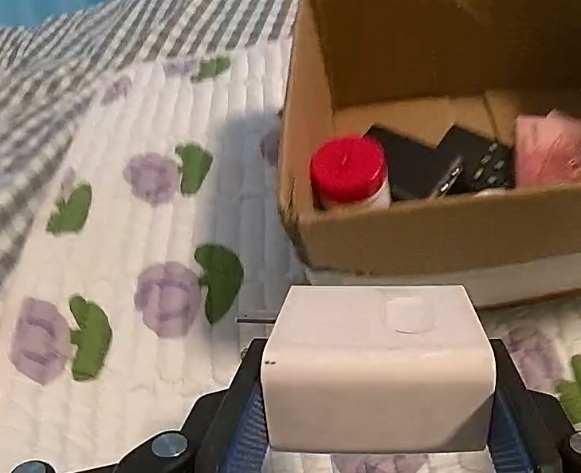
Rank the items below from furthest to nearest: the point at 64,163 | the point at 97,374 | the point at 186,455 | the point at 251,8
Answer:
the point at 251,8 → the point at 64,163 → the point at 97,374 → the point at 186,455

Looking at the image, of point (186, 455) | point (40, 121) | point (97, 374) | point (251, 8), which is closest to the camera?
point (186, 455)

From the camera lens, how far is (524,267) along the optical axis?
199 mm

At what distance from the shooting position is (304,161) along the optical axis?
229 millimetres

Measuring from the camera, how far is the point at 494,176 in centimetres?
27.1

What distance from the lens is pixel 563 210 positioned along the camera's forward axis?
16.6 centimetres

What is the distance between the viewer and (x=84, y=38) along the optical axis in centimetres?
49.8

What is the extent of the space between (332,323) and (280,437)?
27 mm

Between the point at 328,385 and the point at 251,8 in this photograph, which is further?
the point at 251,8

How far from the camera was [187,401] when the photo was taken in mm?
235

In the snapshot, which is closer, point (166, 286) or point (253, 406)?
point (253, 406)

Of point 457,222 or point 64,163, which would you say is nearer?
point 457,222

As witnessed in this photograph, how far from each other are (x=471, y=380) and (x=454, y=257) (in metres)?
0.110

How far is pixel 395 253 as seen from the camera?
18.9 cm

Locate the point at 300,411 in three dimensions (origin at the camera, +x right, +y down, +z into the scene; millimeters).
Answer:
(1, 35, 93)

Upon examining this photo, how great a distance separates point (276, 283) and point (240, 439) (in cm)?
19.1

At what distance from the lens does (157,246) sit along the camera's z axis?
28.7cm

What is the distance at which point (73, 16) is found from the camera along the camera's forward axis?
1.955 feet

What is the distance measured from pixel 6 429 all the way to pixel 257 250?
0.170 m

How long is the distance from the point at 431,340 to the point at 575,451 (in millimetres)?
37

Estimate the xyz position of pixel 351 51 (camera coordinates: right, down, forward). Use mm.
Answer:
(38, -125, 315)

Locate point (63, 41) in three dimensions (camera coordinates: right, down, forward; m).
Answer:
(-0.285, -0.229, 0.520)

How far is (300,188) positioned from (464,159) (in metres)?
0.128
